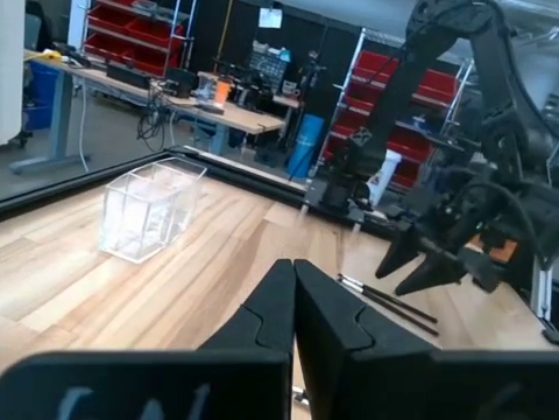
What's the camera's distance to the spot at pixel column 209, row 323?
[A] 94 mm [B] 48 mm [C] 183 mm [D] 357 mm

D

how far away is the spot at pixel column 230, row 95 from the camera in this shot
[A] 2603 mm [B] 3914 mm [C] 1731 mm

A

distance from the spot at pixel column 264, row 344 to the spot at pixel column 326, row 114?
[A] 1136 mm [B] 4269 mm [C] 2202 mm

B

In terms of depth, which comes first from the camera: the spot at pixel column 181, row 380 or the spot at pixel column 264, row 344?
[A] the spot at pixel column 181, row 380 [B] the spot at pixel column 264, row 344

A

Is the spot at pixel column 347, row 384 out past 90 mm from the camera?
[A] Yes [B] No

B

